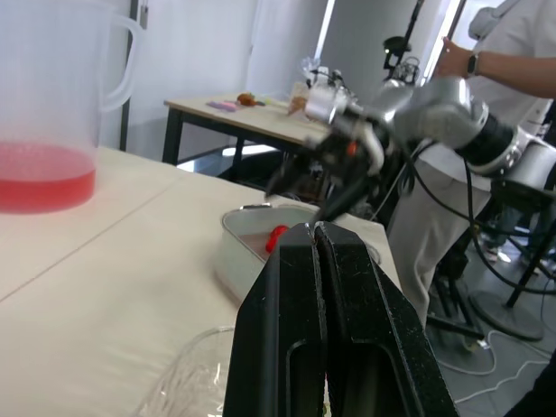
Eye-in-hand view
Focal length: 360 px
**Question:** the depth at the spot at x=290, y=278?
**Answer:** 66 millimetres

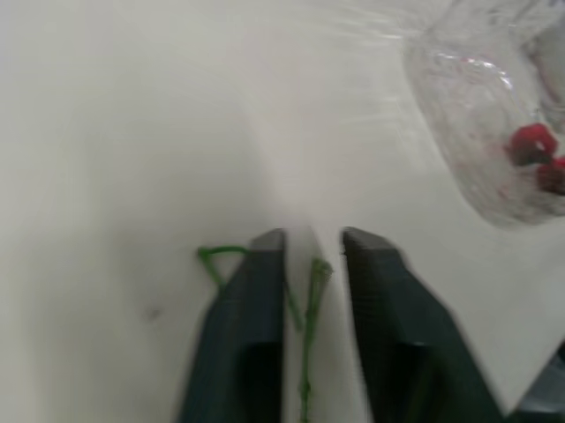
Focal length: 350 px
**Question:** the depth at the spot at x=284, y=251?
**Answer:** 83 millimetres

